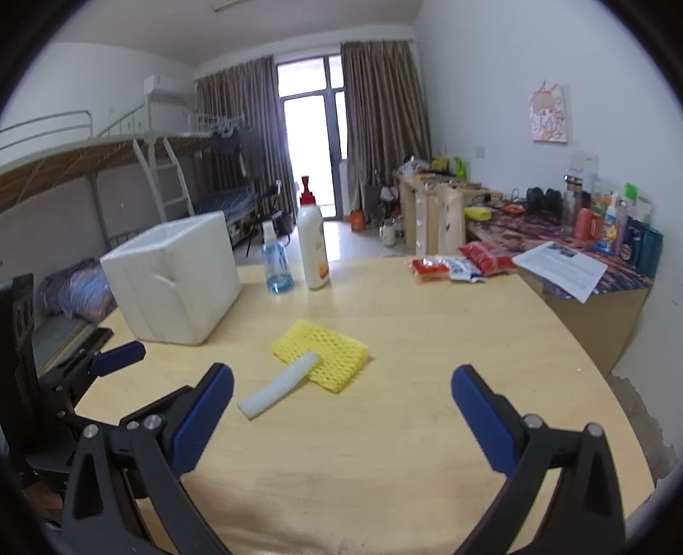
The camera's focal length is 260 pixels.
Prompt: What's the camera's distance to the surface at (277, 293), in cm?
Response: The surface at (277, 293) has a depth from the camera of 46.3 centimetres.

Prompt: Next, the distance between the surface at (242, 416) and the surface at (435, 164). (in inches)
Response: The distance of the surface at (242, 416) from the surface at (435, 164) is about 111.9 inches.

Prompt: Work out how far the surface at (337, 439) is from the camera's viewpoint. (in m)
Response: Along the camera's viewing axis, the surface at (337, 439) is 0.209 metres out.

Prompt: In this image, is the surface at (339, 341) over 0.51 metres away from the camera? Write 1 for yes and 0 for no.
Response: 0

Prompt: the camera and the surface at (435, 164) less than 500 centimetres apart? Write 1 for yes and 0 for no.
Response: 1

